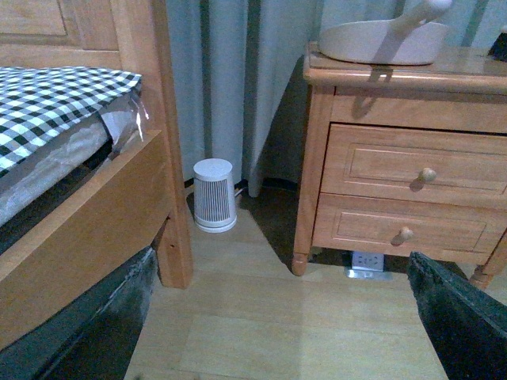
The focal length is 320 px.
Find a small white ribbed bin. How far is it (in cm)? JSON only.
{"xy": [215, 194], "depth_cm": 88.2}
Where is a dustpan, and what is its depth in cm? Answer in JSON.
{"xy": [382, 40], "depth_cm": 51.0}
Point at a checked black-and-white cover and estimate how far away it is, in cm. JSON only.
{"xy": [47, 104], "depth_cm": 32.1}
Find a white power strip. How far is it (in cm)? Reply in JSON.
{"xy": [366, 264], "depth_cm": 78.8}
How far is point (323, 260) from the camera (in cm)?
82.6
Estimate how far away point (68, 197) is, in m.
0.348
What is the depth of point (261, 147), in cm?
88.1
